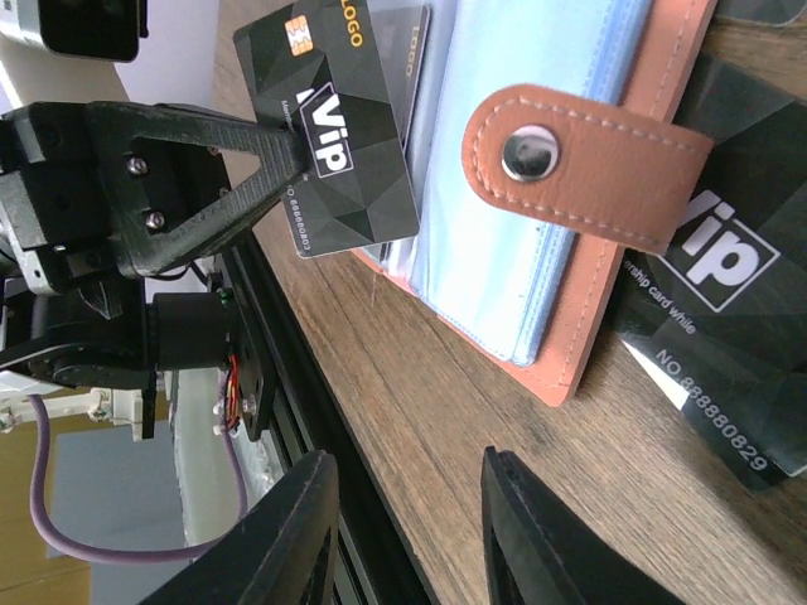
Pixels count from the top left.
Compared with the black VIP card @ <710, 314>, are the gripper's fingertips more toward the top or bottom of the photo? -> bottom
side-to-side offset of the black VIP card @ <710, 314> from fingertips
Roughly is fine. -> 6 cm to the right
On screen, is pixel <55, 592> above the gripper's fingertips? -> no
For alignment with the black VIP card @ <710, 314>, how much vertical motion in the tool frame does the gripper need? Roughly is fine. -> 3 cm up
